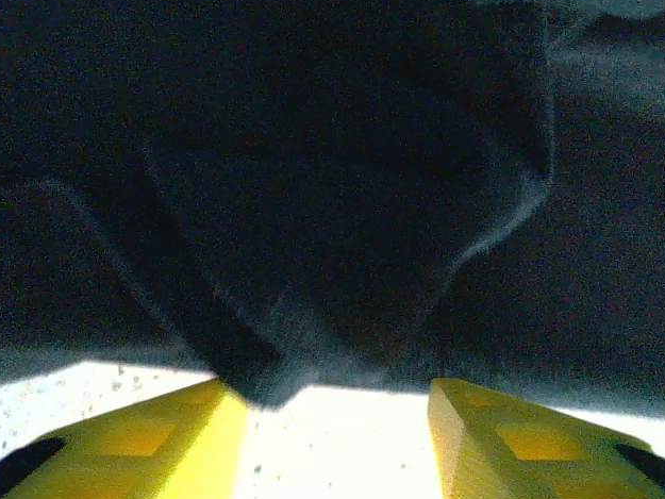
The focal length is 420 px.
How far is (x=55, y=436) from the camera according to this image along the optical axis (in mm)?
65

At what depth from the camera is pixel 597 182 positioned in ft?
0.299

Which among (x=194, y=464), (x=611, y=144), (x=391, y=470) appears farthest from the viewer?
(x=391, y=470)

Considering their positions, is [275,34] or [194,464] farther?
[275,34]

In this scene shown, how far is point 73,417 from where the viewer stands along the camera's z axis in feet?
0.447

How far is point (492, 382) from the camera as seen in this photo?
10.4 centimetres

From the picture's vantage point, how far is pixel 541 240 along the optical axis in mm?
95

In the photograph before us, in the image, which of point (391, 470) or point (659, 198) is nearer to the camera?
point (659, 198)

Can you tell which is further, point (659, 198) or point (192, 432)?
point (659, 198)

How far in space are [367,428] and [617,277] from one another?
3.03 inches

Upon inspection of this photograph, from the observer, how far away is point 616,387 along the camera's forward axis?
0.100 meters

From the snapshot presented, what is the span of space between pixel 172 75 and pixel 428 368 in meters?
0.094

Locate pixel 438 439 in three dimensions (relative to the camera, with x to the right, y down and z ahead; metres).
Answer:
(0.023, 0.040, 0.088)

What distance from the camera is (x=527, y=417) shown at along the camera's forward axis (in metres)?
0.071

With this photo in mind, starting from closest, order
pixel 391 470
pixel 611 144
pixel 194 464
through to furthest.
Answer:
1. pixel 194 464
2. pixel 611 144
3. pixel 391 470

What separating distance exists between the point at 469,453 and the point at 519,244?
0.162ft

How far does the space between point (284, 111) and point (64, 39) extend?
55mm

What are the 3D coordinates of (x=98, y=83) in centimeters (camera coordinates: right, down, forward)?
(-5.4, -3.8, 9.5)

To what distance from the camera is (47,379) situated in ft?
0.436

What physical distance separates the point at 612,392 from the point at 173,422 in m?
0.100

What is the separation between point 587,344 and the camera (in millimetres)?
98

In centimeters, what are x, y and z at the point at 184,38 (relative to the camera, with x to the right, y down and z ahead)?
(-3.3, -4.7, 9.2)

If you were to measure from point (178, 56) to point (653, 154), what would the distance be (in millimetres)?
106
